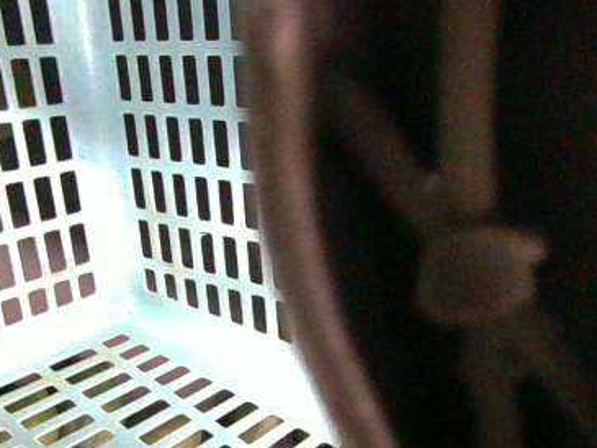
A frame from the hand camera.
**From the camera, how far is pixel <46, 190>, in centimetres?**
Approx. 31.9 cm.

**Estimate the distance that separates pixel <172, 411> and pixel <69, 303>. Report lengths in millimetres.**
Approx. 90 mm.

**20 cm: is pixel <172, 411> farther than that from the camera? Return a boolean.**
True

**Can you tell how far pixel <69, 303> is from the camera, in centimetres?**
Approx. 33.4 cm.

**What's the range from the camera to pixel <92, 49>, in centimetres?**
Approx. 31.2 cm.

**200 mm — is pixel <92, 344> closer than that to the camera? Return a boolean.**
False

